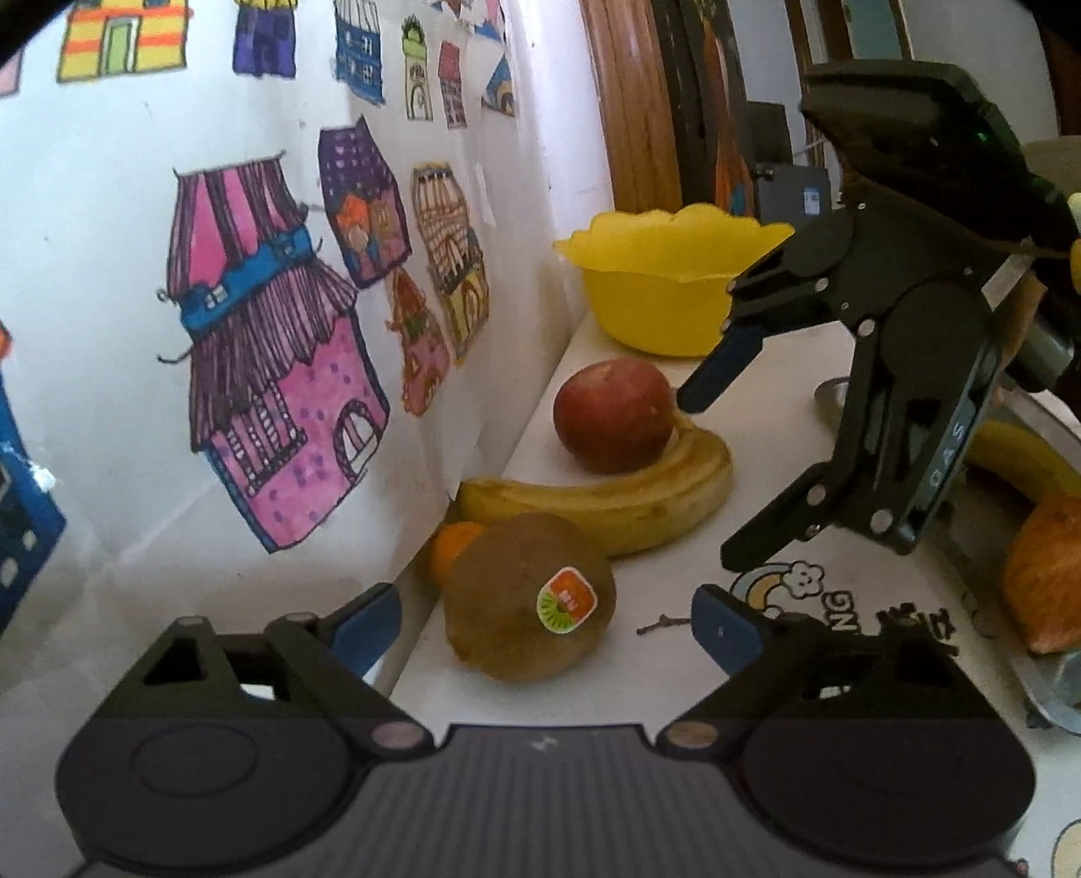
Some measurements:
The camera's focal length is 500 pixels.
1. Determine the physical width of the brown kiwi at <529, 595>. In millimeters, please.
It measures about 61 mm.
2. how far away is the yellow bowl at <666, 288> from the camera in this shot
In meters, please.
Estimated at 0.356 m.
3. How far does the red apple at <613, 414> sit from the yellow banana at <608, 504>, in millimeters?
Best guess: 64 mm.
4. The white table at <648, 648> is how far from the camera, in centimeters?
About 18.1 cm from the camera.
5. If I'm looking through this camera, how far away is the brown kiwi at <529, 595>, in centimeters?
It's roughly 15.6 cm from the lens.
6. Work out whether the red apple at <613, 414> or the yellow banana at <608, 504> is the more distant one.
The red apple.
